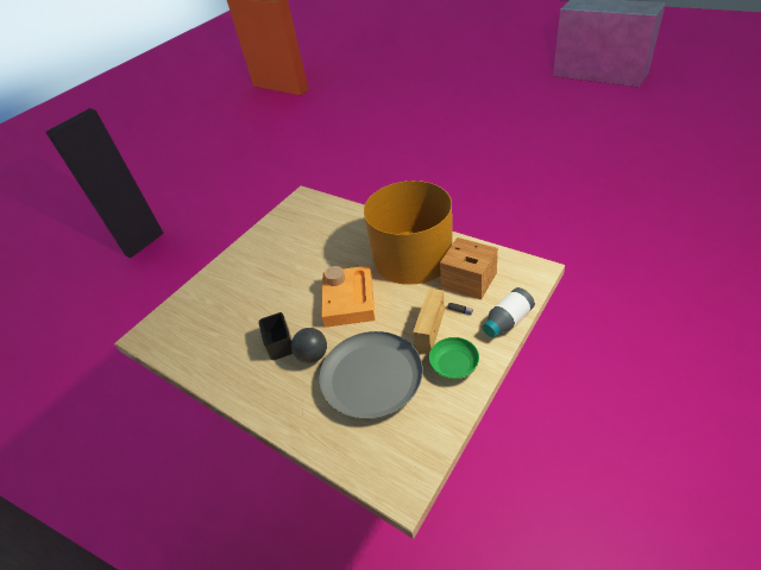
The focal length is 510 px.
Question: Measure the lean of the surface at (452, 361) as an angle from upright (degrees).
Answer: 90

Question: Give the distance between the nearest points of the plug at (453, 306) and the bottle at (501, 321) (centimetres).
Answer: 3.8

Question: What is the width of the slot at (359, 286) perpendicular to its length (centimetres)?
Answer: 2.4

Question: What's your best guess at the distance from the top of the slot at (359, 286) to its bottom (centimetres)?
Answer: 1.1

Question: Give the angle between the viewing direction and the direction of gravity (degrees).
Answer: 45

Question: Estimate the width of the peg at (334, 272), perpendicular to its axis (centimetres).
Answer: 3.9

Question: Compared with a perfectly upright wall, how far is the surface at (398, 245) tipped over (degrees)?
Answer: 1

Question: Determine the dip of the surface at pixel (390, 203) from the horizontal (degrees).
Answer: 89

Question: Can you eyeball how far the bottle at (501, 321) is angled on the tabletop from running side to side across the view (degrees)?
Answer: 44

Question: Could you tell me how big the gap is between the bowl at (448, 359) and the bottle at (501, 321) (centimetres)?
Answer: 4.2

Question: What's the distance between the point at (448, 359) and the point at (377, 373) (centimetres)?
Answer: 13.1

